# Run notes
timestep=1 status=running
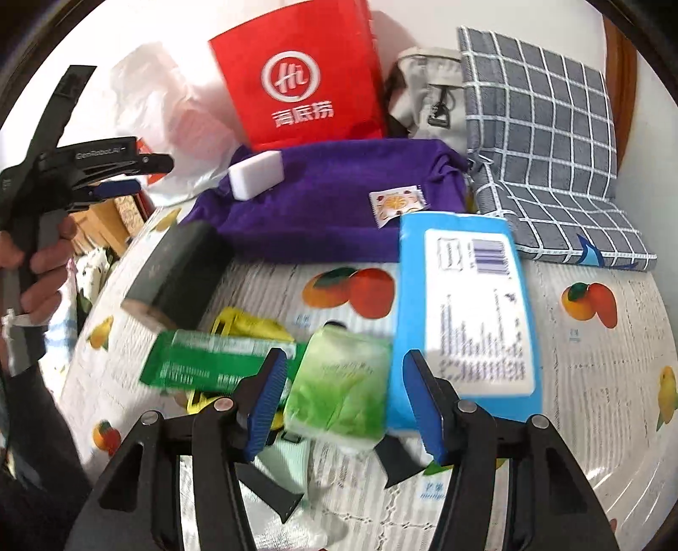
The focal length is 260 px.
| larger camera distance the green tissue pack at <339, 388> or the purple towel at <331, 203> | the purple towel |
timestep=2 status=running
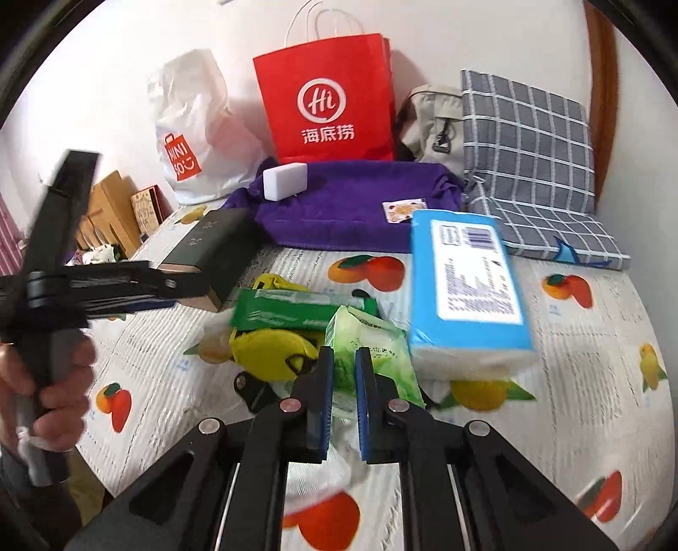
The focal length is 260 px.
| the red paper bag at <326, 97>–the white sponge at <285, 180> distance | 16.6 centimeters |
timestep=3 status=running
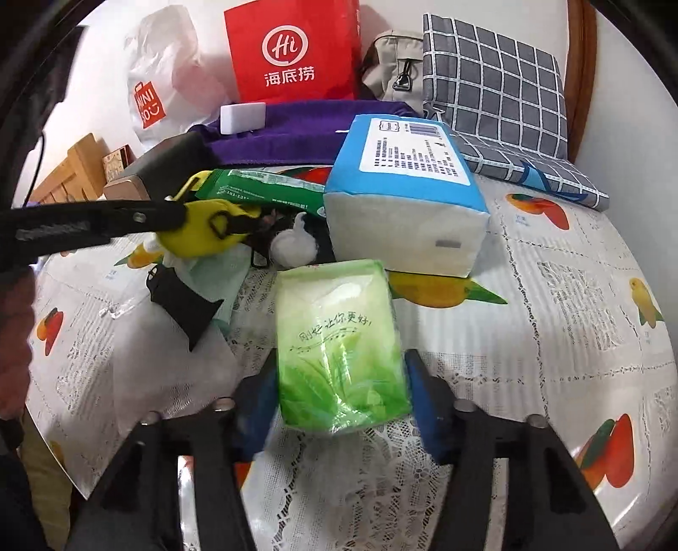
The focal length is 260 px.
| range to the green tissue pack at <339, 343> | 10.3 centimeters |
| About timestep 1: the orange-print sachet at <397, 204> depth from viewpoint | 27.8 centimeters |
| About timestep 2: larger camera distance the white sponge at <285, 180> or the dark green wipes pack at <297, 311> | the white sponge |
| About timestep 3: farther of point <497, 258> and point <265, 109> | point <265, 109> |
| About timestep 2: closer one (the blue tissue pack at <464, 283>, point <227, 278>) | the blue tissue pack at <464, 283> |
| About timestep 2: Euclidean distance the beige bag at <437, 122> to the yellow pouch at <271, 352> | 43.0 centimeters |
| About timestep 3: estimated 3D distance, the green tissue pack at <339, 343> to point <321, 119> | 41.3 centimeters |
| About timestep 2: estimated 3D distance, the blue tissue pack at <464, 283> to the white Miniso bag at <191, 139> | 48.5 centimeters |
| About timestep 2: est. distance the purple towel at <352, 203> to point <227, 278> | 21.4 centimeters |
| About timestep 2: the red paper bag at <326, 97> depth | 37.0 centimeters |
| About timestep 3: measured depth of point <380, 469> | 8.8 centimeters |
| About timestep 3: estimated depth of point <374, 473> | 8.7 centimeters |
